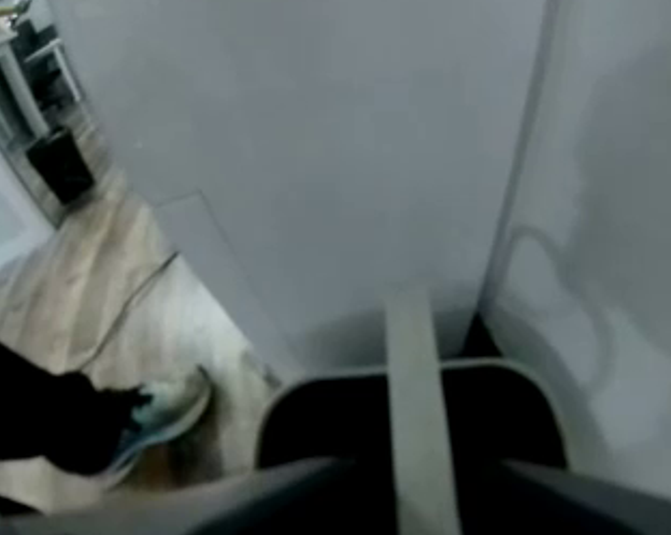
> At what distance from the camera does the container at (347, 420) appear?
roughly 13 inches
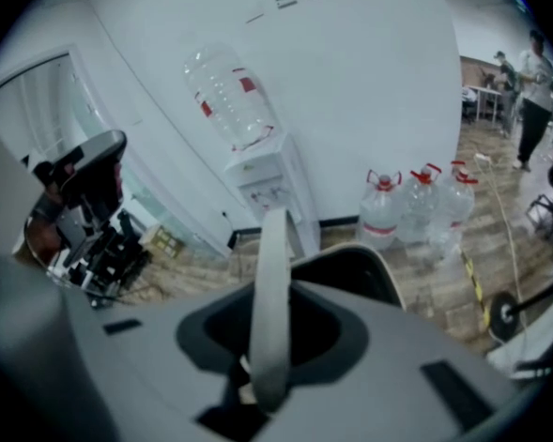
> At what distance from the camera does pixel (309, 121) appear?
roughly 23 inches
